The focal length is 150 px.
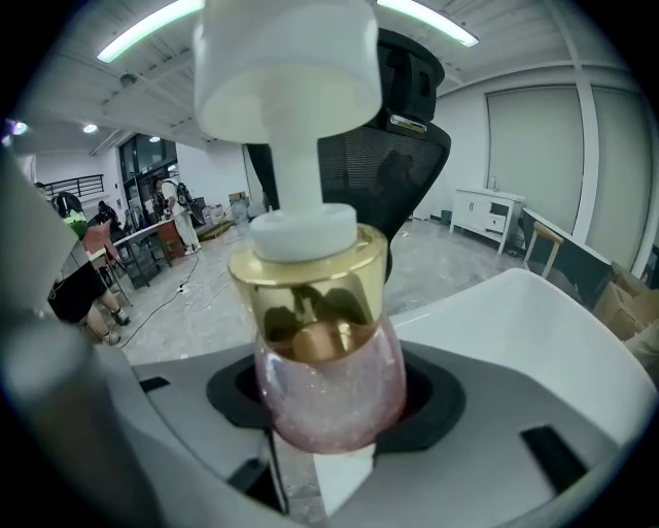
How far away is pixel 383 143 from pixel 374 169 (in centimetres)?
5.4

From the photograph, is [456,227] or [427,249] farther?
[456,227]

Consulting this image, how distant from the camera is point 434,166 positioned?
0.311 m

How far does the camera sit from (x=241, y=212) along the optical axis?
4137 mm

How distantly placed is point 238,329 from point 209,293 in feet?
2.329

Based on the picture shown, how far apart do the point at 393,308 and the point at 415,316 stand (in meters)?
0.808

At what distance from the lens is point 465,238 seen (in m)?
1.940

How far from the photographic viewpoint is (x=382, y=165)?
26.9 cm

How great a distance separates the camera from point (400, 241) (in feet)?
6.598

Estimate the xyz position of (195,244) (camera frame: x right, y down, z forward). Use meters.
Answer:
(-2.700, -0.373, 2.481)

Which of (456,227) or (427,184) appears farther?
(456,227)

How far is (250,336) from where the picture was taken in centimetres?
87.6

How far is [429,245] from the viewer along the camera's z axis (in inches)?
70.95

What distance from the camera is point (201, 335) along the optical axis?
2.809 ft

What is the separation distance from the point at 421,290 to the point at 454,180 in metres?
2.602

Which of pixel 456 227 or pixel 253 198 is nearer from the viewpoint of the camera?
pixel 456 227

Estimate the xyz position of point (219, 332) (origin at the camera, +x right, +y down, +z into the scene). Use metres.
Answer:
(-0.779, 0.479, 0.894)

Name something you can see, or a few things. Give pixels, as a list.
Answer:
- pink bottle (327, 385)
